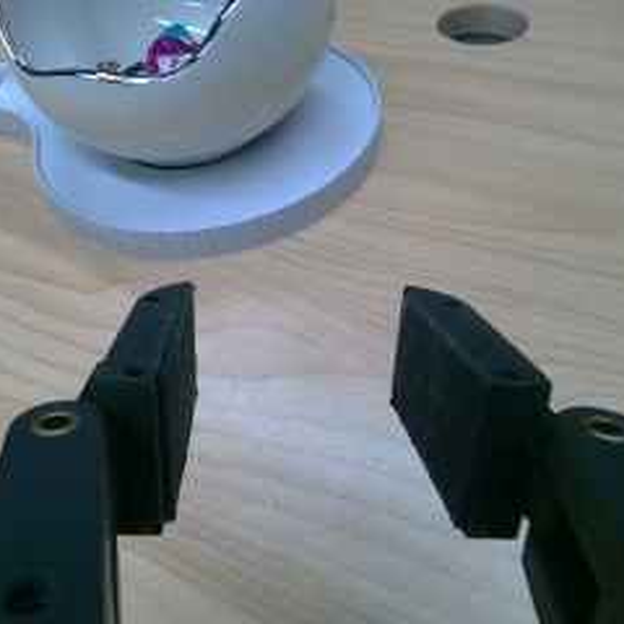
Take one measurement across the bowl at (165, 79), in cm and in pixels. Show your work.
Actual size ≈ 10.5 cm
Edge pixels: (22, 83), (305, 83)
Size in the image = 305 - 22 = 283 px
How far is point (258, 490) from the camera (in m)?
0.169
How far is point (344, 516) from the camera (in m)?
0.162
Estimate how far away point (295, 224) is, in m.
0.233
